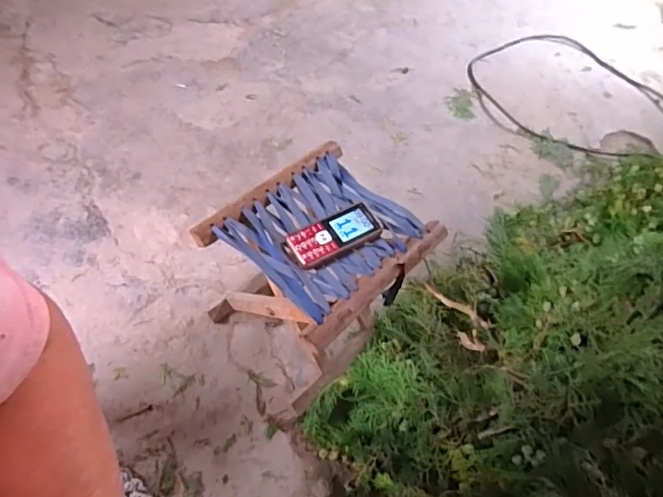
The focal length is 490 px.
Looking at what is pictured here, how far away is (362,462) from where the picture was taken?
704 millimetres

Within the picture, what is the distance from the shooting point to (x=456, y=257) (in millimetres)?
932

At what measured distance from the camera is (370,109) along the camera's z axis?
1.164 metres

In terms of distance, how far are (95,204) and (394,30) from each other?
942 mm

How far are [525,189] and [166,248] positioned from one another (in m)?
0.752

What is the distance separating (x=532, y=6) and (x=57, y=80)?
1308mm

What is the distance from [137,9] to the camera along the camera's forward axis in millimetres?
1431

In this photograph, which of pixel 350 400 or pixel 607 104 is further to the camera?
pixel 607 104

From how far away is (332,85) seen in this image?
1.210 m

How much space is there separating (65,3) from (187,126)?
0.728 m

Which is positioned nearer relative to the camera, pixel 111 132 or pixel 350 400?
pixel 350 400

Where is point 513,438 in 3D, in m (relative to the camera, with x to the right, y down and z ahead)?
(0.234, 0.245, 0.638)

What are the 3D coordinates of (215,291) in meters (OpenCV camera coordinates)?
(-0.203, 0.075, 0.846)

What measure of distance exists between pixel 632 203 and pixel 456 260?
35.7 cm

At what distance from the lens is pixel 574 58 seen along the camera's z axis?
135.9 centimetres

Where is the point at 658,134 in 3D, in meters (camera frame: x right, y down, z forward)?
(0.762, -0.267, 1.166)

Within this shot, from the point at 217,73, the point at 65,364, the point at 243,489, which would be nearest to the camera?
the point at 65,364

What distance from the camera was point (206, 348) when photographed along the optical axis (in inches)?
30.94

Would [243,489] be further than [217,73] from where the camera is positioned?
No

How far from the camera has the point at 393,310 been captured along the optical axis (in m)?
0.822

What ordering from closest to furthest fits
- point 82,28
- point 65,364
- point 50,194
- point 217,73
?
point 65,364
point 50,194
point 217,73
point 82,28

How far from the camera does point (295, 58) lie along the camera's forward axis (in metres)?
1.307

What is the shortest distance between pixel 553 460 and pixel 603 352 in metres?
0.148
